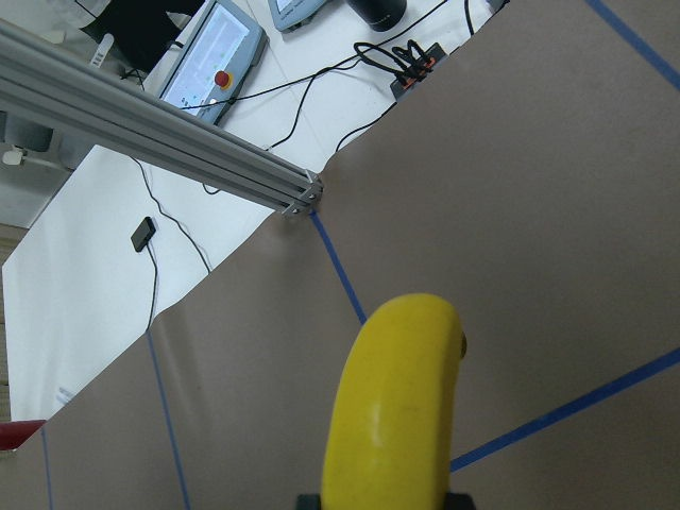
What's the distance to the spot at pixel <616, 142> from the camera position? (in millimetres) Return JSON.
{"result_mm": 459}

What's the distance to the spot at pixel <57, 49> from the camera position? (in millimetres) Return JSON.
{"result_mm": 408}

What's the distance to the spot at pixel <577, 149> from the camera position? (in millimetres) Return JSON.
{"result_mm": 480}

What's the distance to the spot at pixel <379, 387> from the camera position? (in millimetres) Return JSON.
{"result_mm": 148}

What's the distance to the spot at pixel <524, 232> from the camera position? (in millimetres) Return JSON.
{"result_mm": 495}

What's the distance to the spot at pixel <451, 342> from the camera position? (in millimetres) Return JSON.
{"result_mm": 170}

